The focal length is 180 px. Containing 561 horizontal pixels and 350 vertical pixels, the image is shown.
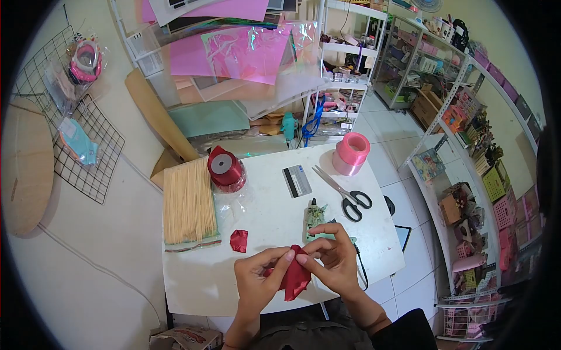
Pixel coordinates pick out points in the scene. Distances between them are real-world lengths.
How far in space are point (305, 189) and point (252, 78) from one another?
656 mm

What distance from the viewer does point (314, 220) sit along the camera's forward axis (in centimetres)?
37.4

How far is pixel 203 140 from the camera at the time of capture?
1.34 meters

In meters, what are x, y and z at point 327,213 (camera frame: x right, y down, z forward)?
(0.122, 0.102, 0.408)

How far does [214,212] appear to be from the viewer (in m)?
0.40

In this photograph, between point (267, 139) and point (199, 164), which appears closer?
point (199, 164)

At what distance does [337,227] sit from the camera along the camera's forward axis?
0.21 m

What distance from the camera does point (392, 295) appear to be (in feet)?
2.46

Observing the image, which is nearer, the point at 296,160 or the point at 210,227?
the point at 210,227

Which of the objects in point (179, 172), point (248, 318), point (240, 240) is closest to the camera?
point (248, 318)

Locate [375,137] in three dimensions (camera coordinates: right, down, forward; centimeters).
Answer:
(86.9, -29.8, 138.7)

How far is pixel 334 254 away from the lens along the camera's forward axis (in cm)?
22.1

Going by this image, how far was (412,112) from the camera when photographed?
1.49 m

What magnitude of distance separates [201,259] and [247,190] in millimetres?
204

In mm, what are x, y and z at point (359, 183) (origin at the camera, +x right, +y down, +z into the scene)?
(216, 32, 436)

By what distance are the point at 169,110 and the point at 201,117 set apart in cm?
24.6

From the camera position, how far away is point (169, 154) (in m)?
1.08

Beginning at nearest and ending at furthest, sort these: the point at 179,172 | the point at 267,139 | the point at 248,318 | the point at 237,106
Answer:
1. the point at 248,318
2. the point at 179,172
3. the point at 237,106
4. the point at 267,139

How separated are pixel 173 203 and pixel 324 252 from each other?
0.37 meters

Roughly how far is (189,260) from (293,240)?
9.74 inches

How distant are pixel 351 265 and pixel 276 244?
0.688 ft

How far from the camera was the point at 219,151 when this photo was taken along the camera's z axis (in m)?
0.39

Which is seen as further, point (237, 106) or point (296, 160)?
point (237, 106)
